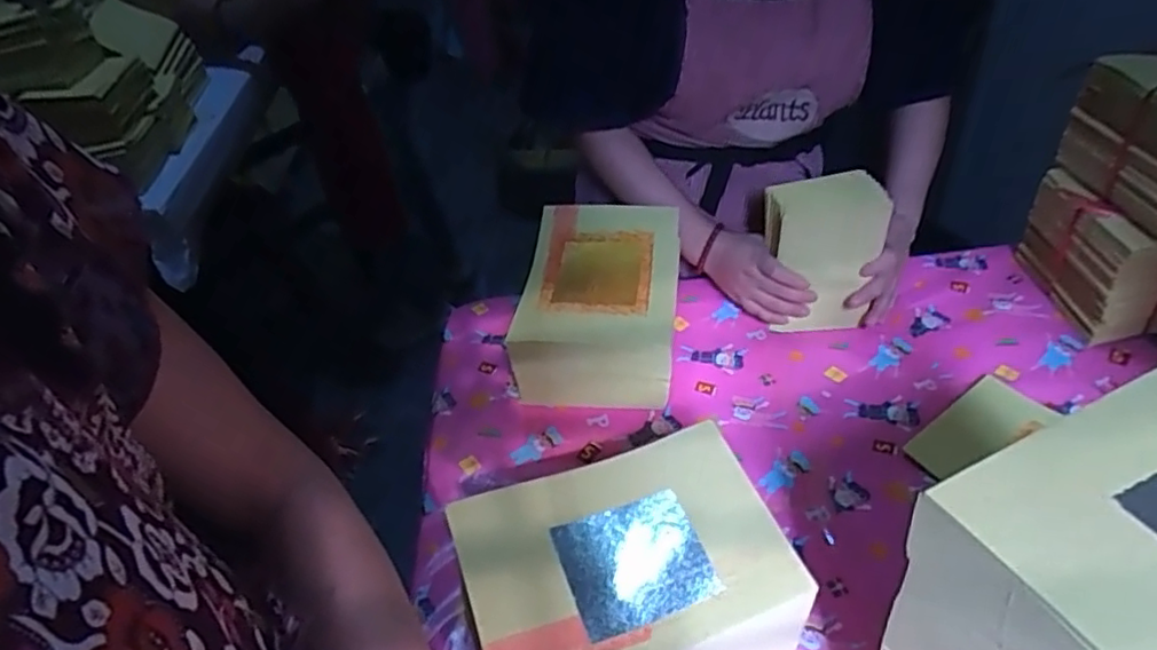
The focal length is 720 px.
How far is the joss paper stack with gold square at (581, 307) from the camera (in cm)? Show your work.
Endpoints: (591, 205), (591, 407)
True span ≈ 23.1 cm
Apparent span = 407 - 205 = 202 px
Depth = focal length * true span / apparent span = 720 * 23.1 / 202 = 82.3 cm
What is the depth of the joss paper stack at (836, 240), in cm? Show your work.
Endpoints: (827, 175), (827, 330)
True span ≈ 18.0 cm
Apparent span = 330 - 175 = 155 px
Depth = focal length * true span / apparent span = 720 * 18.0 / 155 = 83.6 cm
